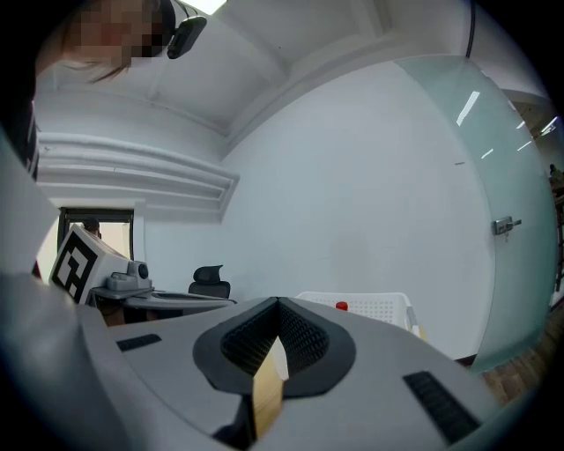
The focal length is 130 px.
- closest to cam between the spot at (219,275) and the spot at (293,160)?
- the spot at (293,160)
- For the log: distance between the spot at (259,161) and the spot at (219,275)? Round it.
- 1.6 metres
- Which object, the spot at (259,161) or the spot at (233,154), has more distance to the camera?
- the spot at (233,154)
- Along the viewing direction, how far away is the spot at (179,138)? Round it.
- 1.4 metres
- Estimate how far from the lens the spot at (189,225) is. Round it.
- 1.5 metres
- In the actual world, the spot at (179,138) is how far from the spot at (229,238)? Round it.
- 1.6 metres
